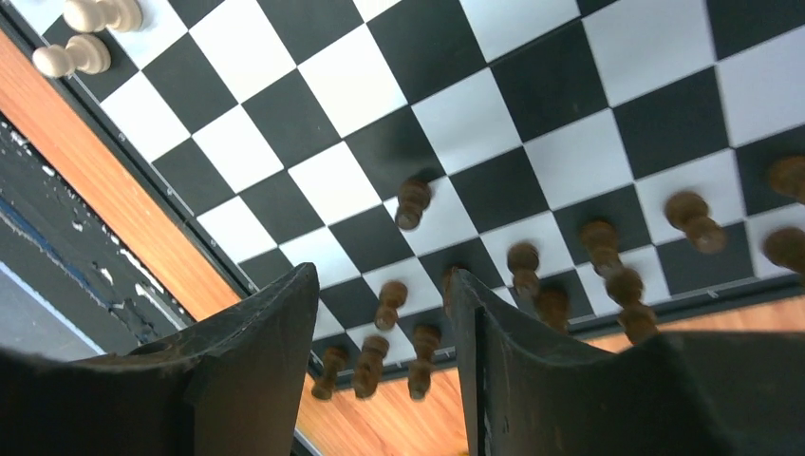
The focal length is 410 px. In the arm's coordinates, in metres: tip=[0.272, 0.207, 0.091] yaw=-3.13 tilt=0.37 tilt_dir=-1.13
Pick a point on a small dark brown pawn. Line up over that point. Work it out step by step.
Small dark brown pawn: at (415, 190)
Where the gripper would land: (399, 221)
Error right in the picture: about 0.005 m
Error up in the picture: about 0.009 m
Picture right, in the arm's axes = (cos(yaw), sin(yaw)) = (cos(-3.13), sin(-3.13)) = (-1.000, -0.012)
Picture up, in the arm's axes = (-sin(yaw), cos(yaw)) = (0.012, -1.000)
Move = error right * picture right + error up * picture up = 0.005 * (-1.000, -0.012) + 0.009 * (0.012, -1.000) = (-0.005, -0.009) m
Goal = tip + move = (0.272, 0.207) + (-0.005, -0.009) = (0.267, 0.198) m
Distance to move = sqrt((-0.005)^2 + (-0.009)^2) = 0.010 m
Lined up before moving (within 0.02 m)? 0.010 < 0.02, so yes
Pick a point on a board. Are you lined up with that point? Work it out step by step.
Board: at (566, 108)
Where the gripper would land: (399, 221)
Error right in the picture: about 0.066 m
Error up in the picture: about 0.048 m
Picture right, in the arm's axes = (cos(yaw), sin(yaw)) = (cos(-3.13), sin(-3.13)) = (-1.000, -0.012)
Picture up, in the arm's axes = (-sin(yaw), cos(yaw)) = (0.012, -1.000)
Move = error right * picture right + error up * picture up = 0.066 * (-1.000, -0.012) + 0.048 * (0.012, -1.000) = (-0.065, -0.049) m
Goal = tip + move = (0.272, 0.207) + (-0.065, -0.049) = (0.207, 0.158) m
Distance to move = sqrt((-0.065)^2 + (-0.049)^2) = 0.081 m
Lined up (within 0.02 m)? 0.081 >= 0.02, so no
